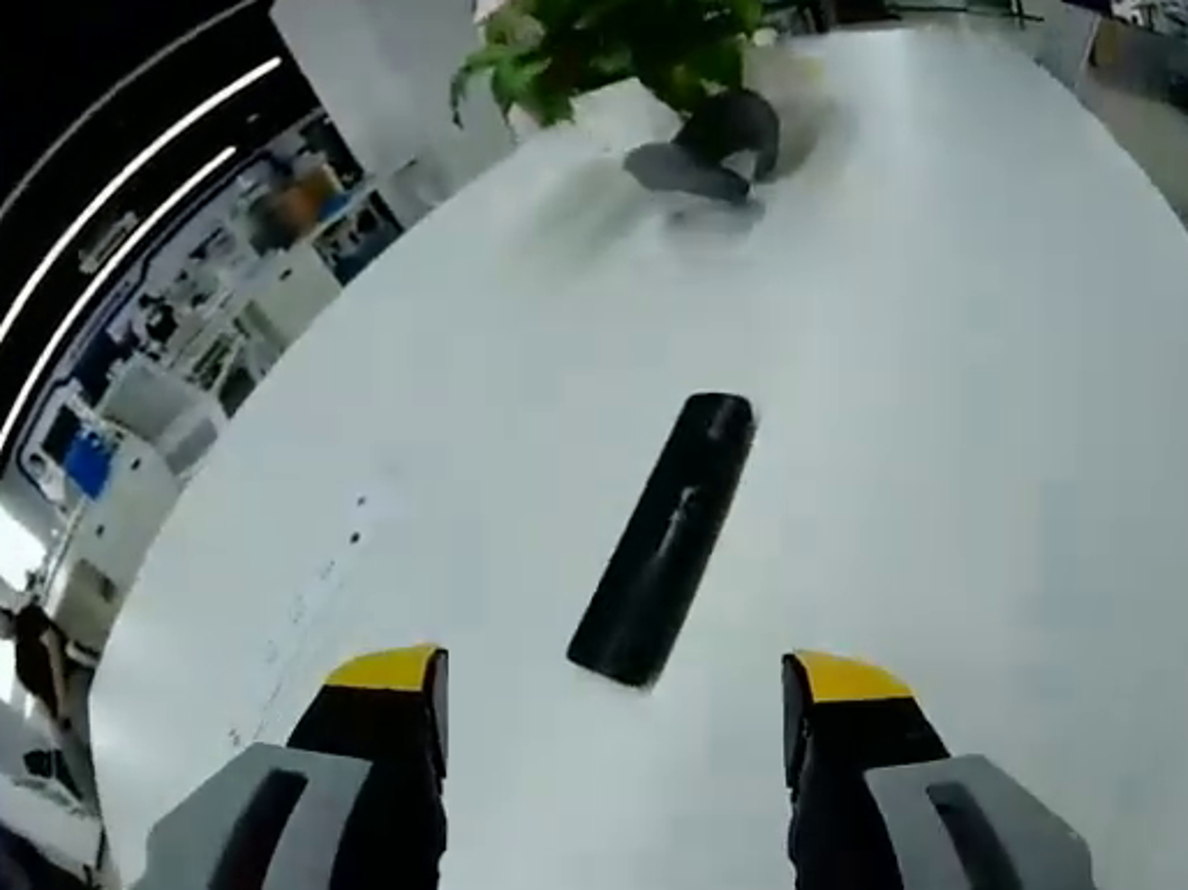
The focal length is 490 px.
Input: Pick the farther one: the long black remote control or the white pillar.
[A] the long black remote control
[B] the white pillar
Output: [B]
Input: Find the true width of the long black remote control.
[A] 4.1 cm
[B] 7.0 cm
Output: [A]
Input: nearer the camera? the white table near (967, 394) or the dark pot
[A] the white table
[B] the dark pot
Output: [A]
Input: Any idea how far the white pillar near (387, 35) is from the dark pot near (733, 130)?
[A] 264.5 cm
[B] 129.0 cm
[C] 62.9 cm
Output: [A]
